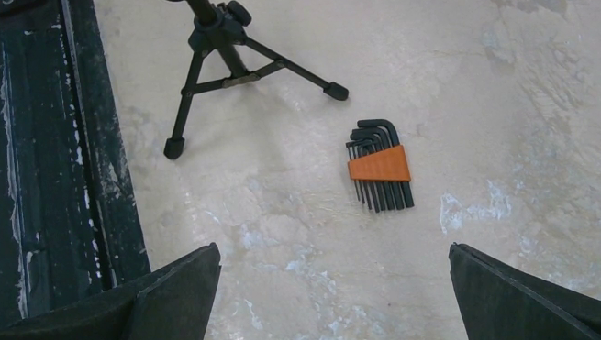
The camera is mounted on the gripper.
Q: 22cm — is the spot at pixel <513, 289> closer than that to the camera? Yes or no?
A: yes
Q: Find the depth of the spot at pixel <428, 275>. Answer in cm.
A: About 29.9cm.
Q: Figure out whether the spot at pixel <381, 24> or the spot at pixel <316, 231> is nearer the camera.
A: That's the spot at pixel <316, 231>.
Q: What's the distance to the spot at pixel <219, 108> from the camera position, in cm?
A: The spot at pixel <219, 108> sits about 38.5cm away.
Q: What distance is there between the spot at pixel <27, 247> and the spot at pixel <428, 275>, in cm?
A: About 33.9cm.
Q: Distance of the spot at pixel <270, 179> from the lens, in cm?
A: I'd estimate 35.1cm.
Q: How far back from the lens is the spot at pixel <27, 247>, in cm?
A: Its depth is about 36.7cm.
